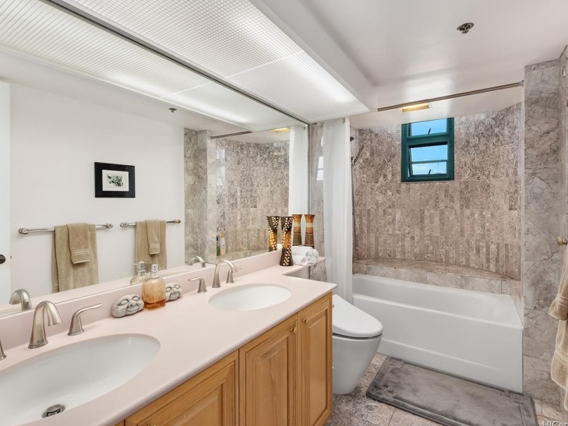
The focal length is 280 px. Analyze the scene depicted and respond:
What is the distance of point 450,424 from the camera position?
5.86 ft

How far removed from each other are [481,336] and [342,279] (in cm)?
117

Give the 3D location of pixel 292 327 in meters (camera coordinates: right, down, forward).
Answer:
(0.04, 0.56, 1.37)

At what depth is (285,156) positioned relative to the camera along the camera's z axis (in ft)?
7.93

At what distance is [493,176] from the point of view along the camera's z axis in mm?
3118

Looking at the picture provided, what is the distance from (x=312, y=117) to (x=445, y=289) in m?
2.25

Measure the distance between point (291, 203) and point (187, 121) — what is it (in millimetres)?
1177

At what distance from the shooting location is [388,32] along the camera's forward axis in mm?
1620

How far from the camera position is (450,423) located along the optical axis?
180cm

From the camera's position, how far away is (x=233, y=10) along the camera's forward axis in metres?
1.23

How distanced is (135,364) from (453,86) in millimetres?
2844

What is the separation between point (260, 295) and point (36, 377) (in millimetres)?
1112

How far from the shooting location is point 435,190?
3.49m

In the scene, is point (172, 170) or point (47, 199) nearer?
point (47, 199)

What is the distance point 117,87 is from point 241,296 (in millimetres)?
1297

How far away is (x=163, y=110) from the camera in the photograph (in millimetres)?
1510

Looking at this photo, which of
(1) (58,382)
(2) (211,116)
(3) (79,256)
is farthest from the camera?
(2) (211,116)

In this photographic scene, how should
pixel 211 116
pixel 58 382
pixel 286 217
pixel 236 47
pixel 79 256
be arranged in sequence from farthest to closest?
1. pixel 286 217
2. pixel 211 116
3. pixel 236 47
4. pixel 79 256
5. pixel 58 382

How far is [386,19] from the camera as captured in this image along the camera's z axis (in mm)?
1503

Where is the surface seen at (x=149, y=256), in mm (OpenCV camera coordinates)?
(-678, 221, 1424)

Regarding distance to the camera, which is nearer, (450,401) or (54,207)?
(54,207)

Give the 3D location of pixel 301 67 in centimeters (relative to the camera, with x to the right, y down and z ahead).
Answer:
(11, -89, 171)
